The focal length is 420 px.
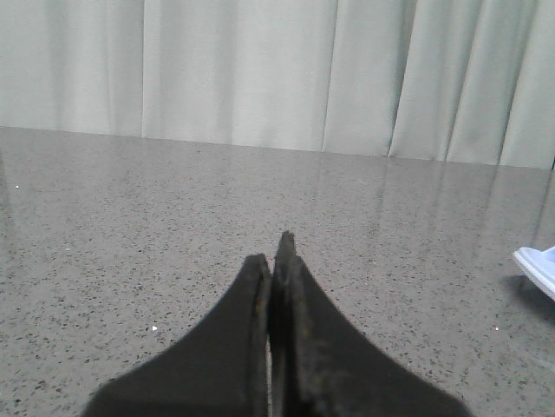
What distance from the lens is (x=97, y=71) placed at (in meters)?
0.704

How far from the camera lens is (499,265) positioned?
380mm

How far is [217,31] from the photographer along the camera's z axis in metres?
0.681

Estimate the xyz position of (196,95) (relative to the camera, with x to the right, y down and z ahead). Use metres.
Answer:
(-0.138, -0.158, 0.718)

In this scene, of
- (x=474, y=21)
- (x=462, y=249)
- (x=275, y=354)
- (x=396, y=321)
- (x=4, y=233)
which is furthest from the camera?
(x=474, y=21)

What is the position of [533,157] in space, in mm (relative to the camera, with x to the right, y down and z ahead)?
(449, -55, 755)

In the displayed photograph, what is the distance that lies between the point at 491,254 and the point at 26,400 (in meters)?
0.376

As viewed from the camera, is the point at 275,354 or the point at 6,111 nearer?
the point at 275,354

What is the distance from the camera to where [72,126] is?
29.13 inches

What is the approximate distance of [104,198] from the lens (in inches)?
18.28

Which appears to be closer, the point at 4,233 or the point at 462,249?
the point at 4,233

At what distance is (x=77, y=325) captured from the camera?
26.0 cm

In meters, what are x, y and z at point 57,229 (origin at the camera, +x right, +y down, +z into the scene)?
(-0.197, 0.036, 0.384)

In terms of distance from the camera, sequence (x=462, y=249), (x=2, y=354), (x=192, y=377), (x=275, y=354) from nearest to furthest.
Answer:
(x=192, y=377) < (x=275, y=354) < (x=2, y=354) < (x=462, y=249)

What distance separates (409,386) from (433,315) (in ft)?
0.850

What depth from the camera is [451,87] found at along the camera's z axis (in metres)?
0.712

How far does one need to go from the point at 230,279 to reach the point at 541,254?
242 mm

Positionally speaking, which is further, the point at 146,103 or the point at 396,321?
the point at 146,103

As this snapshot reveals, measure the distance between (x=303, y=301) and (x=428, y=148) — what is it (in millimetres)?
713

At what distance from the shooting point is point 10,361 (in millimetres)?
228

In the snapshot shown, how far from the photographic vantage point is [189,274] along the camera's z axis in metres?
0.326

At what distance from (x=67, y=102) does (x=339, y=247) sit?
566 mm

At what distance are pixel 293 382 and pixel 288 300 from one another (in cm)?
2.8
